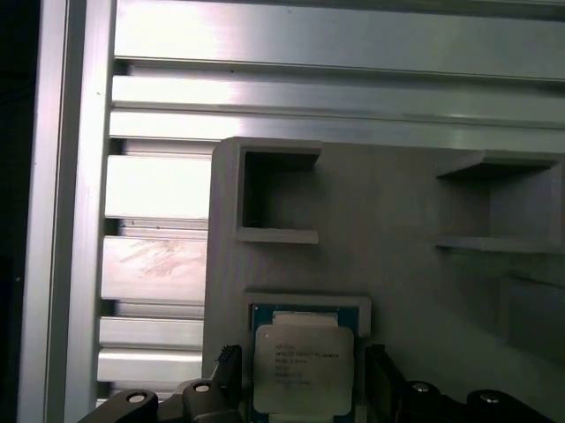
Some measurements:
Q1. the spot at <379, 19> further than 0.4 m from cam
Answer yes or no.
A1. no

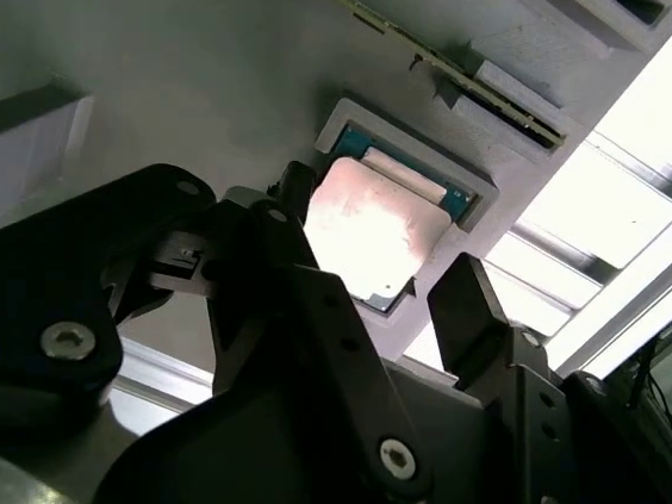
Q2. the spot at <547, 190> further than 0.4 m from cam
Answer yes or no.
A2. no

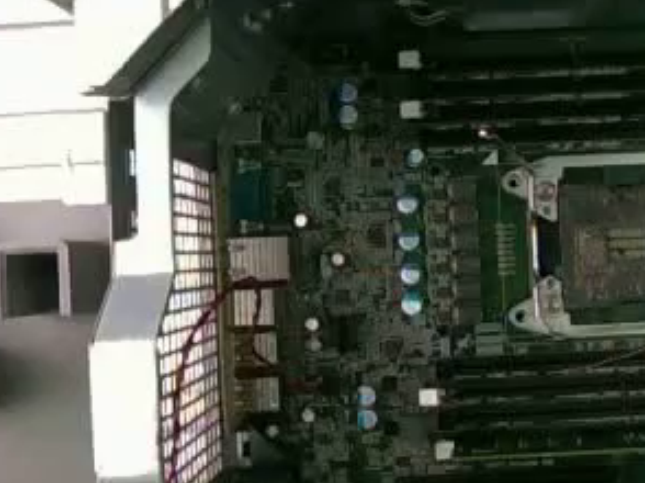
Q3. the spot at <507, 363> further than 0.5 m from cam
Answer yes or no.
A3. no

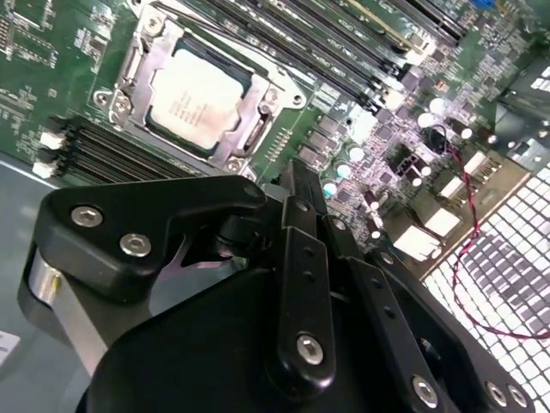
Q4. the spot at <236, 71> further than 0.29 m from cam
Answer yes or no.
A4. no

